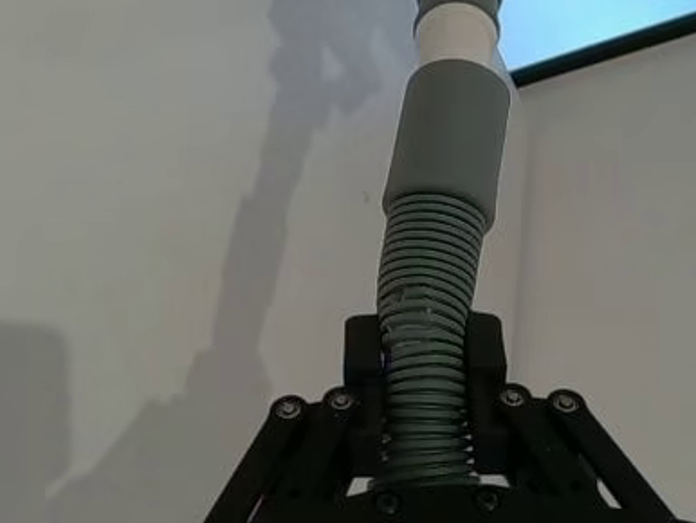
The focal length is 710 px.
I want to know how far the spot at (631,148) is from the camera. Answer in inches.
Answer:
Somewhere near 28.8 in.
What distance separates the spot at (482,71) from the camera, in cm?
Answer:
The camera is 20.2 cm from the spot at (482,71).
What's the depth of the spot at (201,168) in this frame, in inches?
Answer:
Maybe 12.3 in.
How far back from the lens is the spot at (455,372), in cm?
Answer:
16.3 cm from the camera.
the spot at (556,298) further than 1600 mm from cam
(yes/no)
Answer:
No.
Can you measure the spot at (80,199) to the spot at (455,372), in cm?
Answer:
I'd say 15.6 cm.
